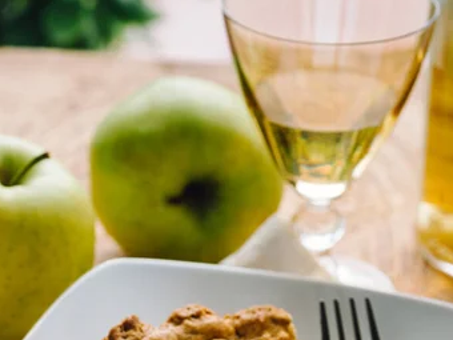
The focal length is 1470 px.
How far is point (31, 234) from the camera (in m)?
0.50
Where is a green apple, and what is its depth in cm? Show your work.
Position in the image: (183, 171)
Endpoints: (101, 122), (263, 220)
Span in pixels = √((263 − 101)² + (220 − 122)²) = 189 px
Actual span ≈ 7.2 cm
Depth = focal length × actual span / span in pixels = 1470 × 7.2 / 189 = 56.0 cm
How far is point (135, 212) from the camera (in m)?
0.56
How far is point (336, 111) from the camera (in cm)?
52.6
